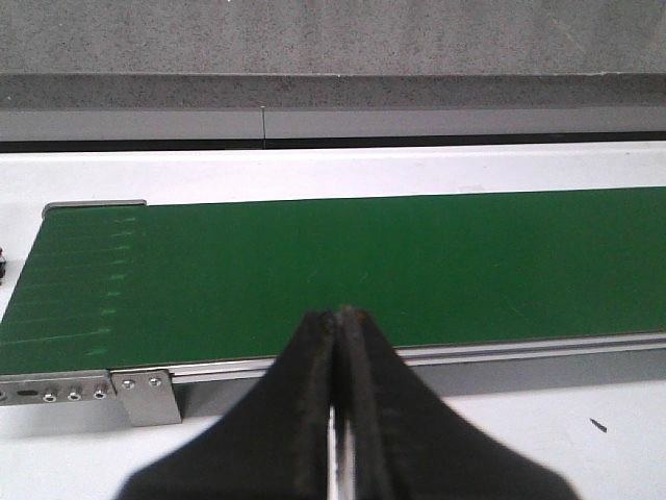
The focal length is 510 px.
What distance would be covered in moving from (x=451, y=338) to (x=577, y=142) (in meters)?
0.416

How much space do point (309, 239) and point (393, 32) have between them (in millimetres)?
337

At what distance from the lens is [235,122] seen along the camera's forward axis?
573mm

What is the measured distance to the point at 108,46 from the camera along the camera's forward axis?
0.547 m

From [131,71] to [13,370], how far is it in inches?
12.48

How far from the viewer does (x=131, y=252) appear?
1.250 ft

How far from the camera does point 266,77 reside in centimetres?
53.0

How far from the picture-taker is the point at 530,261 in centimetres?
39.5

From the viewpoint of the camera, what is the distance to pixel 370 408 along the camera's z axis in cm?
7.7

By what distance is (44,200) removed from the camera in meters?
0.512

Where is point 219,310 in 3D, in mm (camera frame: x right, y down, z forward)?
(-78, 57, 347)

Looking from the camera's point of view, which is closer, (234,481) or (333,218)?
(234,481)

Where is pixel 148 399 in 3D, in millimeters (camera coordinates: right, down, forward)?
(-120, 112, 333)

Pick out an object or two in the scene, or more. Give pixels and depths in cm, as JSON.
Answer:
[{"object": "green belt", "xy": [311, 272], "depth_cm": 37.7}]

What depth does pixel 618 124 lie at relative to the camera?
63.0 centimetres

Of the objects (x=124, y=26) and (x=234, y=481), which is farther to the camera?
(x=124, y=26)

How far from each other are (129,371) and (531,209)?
33.5 centimetres

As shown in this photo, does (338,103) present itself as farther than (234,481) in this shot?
Yes
